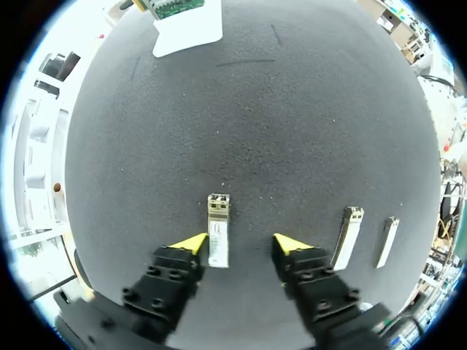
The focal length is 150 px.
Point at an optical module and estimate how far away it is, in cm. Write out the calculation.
Location: (218, 232)
Opposite edges: (208, 230), (228, 230)
Apparent size = 228 - 208 = 20 px
Physical size: about 1.4 cm
Distance = focal length * physical size / apparent size = 150 * 1.4 / 20 = 10.5 cm
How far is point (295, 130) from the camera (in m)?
0.11
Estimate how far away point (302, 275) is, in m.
0.06
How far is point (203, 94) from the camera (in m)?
0.11
